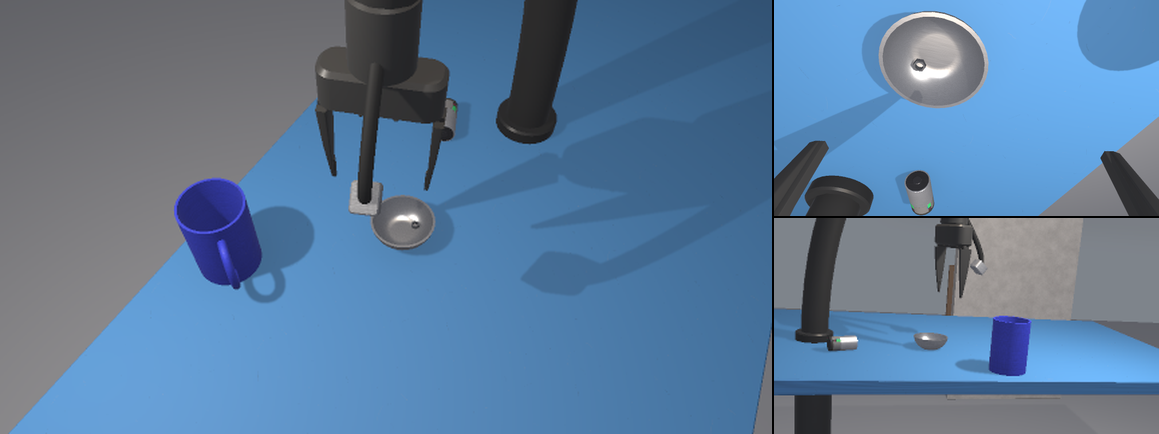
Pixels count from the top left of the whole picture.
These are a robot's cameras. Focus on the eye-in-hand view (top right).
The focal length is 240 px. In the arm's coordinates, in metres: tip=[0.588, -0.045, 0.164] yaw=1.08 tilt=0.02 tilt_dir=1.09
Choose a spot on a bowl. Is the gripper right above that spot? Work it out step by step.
Bowl: pixel (941, 55)
Spot straight below the gripper: (966, 29)
Offset right in the picture ≈ -0.021 m
Offset up in the picture ≈ -0.033 m
Picture right, in the arm's axes = (cos(yaw), sin(yaw)) = (cos(1.08), sin(1.08)) = (0.471, 0.882)
Picture up, in the arm's axes = (-sin(yaw), cos(yaw)) = (-0.882, 0.471)
Move = offset right × picture right + offset up × picture up = -0.021 × (0.471, 0.882) + (-0.033) × (-0.882, 0.471) = (0.019, -0.034) m
New position = tip + move = (0.588, -0.045) + (0.019, -0.034) = (0.607, -0.079) m
Length of the move = √(0.019² + (-0.034)²) = 0.039 m
Lined up (within 0.02 m)? 0.039 ≥ 0.02, so no
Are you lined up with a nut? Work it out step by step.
Nut: pixel (919, 67)
Spot straight below the gripper: (966, 29)
Offset right in the picture ≈ -0.040 m
Offset up in the picture ≈ -0.043 m
Picture right, in the arm's axes = (cos(yaw), sin(yaw)) = (cos(1.08), sin(1.08)) = (0.471, 0.882)
Picture up, in the arm's axes = (-sin(yaw), cos(yaw)) = (-0.882, 0.471)
Move = offset right × picture right + offset up × picture up = -0.040 × (0.471, 0.882) + (-0.043) × (-0.882, 0.471) = (0.019, -0.056) m
New position = tip + move = (0.588, -0.045) + (0.019, -0.056) = (0.607, -0.101) m
Length of the move = √(0.019² + (-0.056)²) = 0.059 m
Lined up (within 0.02 m)? 0.059 ≥ 0.02, so no
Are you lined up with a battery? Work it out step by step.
Battery: pixel (919, 192)
Spot straight below the gripper: (966, 29)
Offset right in the picture ≈ -0.053 m
Offset up in the picture ≈ -0.208 m
Picture right, in the arm's axes = (cos(yaw), sin(yaw)) = (cos(1.08), sin(1.08)) = (0.471, 0.882)
Picture up, in the arm's axes = (-sin(yaw), cos(yaw)) = (-0.882, 0.471)
Move = offset right × picture right + offset up × picture up = -0.053 × (0.471, 0.882) + (-0.208) × (-0.882, 0.471) = (0.158, -0.145) m
New position = tip + move = (0.588, -0.045) + (0.158, -0.145) = (0.746, -0.190) m
Length of the move = √(0.158² + (-0.145)²) = 0.214 m
Lined up (within 0.02 m)? 0.214 ≥ 0.02, so no
